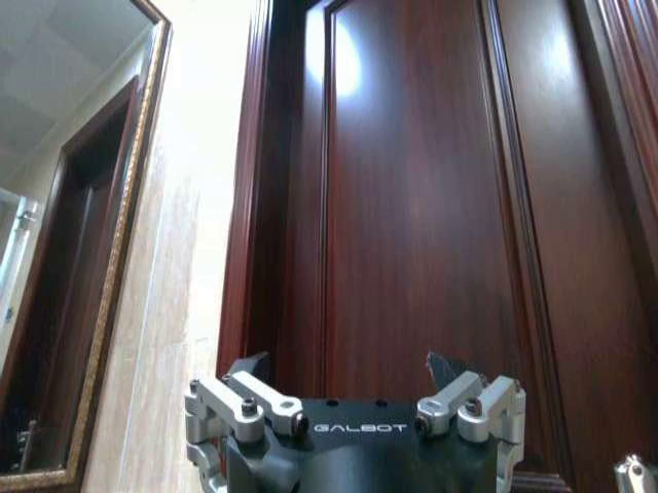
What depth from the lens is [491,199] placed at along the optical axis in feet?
1.940

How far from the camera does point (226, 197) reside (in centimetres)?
91.0

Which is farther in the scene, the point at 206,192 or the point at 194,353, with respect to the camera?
the point at 206,192

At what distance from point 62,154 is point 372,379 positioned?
183.8 cm

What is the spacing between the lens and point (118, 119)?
1.398 meters

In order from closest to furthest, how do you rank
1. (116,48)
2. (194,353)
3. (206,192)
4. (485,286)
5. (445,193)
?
1. (485,286)
2. (445,193)
3. (194,353)
4. (206,192)
5. (116,48)

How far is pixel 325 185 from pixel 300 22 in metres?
0.468

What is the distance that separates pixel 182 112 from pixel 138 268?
40.5 cm

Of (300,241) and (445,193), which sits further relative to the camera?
(300,241)

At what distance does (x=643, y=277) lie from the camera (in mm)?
437

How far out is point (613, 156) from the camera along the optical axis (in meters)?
0.488

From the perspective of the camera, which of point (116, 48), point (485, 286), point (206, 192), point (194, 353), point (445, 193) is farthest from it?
point (116, 48)

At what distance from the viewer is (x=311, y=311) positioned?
2.481ft

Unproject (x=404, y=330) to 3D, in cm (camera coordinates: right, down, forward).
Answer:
(13.7, 11.1, 62.6)

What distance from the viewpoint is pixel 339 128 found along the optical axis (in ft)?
2.772

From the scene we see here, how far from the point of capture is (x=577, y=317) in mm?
479

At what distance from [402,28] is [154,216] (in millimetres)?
842

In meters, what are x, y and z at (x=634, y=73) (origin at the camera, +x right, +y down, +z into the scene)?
(0.393, -0.173, 0.431)

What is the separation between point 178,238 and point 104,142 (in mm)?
839

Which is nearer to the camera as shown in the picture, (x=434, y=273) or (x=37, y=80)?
(x=434, y=273)

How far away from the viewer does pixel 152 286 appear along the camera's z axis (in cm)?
99.9

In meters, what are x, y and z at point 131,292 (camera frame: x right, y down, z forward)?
(-0.573, 0.088, 0.953)

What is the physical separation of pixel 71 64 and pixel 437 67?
5.349ft
